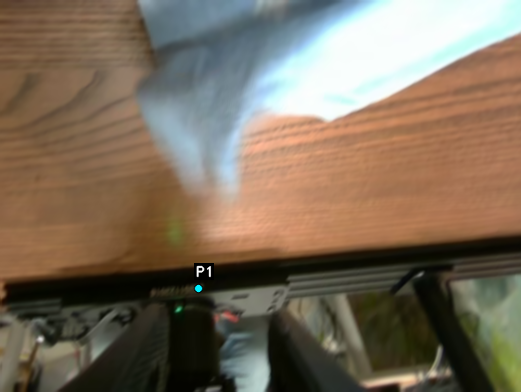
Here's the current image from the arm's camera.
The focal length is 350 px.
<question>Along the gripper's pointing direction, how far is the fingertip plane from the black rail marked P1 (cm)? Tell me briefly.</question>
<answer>Close to 17.0 centimetres.</answer>
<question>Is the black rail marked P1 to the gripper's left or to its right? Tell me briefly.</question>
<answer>Easy: left.</answer>
